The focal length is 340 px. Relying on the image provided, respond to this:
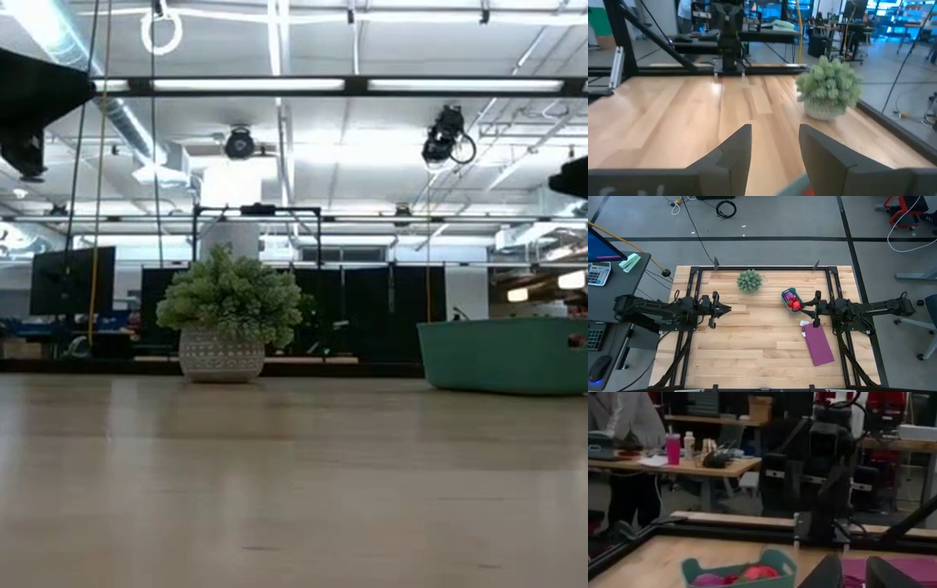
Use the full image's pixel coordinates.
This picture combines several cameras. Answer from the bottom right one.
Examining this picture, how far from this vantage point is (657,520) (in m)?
0.809

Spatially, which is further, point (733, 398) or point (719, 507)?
point (733, 398)

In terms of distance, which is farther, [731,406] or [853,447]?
[731,406]

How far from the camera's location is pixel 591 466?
2.173m

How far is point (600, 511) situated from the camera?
2.714 meters

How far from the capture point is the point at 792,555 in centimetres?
66.0

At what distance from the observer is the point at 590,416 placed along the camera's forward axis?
2530mm

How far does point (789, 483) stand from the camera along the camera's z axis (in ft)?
1.696

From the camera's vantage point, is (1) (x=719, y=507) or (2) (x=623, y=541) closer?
(2) (x=623, y=541)

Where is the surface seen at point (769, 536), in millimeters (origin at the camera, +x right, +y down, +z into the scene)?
(16, 103, 733)

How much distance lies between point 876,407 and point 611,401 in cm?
234.8

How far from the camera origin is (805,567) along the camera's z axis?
1.992ft

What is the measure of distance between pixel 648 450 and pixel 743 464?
2.430 feet

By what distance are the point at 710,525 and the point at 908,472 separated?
2.937m

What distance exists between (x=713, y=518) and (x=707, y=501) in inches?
62.54

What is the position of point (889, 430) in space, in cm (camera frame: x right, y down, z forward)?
(95.0, -44.8, 241.2)

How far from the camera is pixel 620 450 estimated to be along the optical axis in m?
2.421
